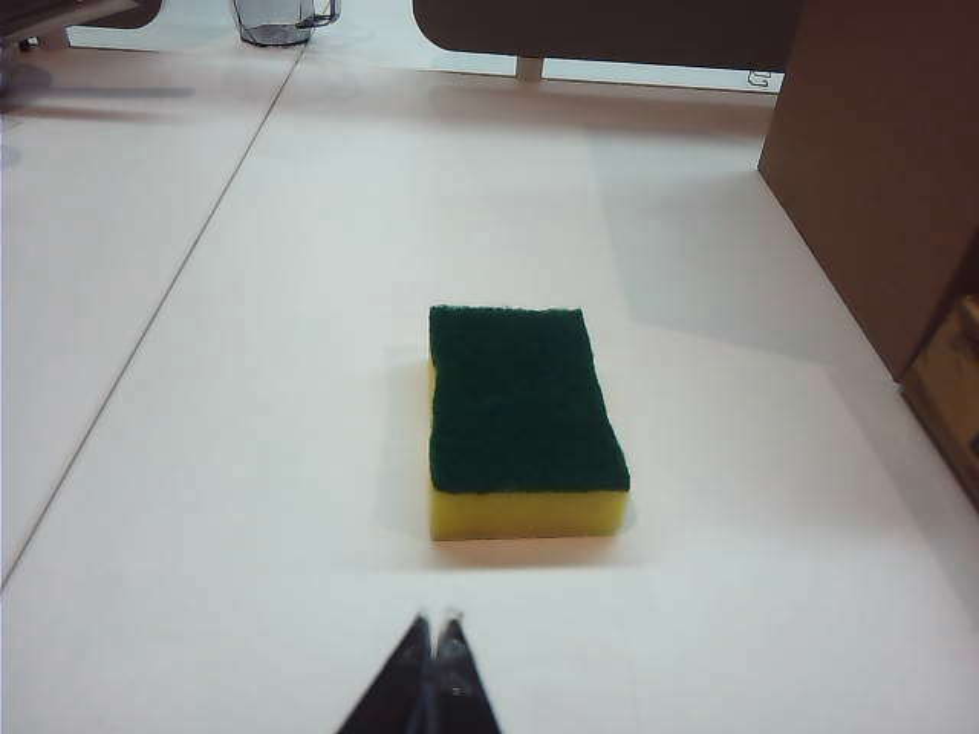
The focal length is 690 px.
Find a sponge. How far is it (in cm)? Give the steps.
Pixel: (525, 454)
Opposite edges: (433, 422), (608, 422)
Size in pixels = 608 − 433 = 175 px
Actual size ≈ 6.5 cm
Distance from the camera = focal length × actual size / size in pixels = 690 × 6.5 / 175 = 25.6 cm
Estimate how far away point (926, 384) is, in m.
0.307
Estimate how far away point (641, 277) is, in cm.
39.0
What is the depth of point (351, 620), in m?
0.224
